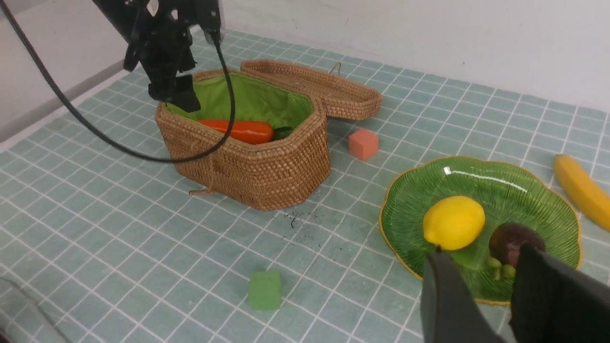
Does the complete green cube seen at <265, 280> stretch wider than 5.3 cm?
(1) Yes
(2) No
(2) No

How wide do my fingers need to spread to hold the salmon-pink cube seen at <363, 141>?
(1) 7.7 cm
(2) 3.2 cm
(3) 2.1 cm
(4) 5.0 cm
(4) 5.0 cm

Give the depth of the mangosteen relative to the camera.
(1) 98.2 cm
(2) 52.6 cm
(2) 52.6 cm

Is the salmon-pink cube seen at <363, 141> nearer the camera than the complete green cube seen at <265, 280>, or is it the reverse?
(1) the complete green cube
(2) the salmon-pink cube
(1) the complete green cube

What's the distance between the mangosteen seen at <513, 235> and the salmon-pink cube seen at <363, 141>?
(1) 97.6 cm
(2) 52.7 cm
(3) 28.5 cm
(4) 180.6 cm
(3) 28.5 cm

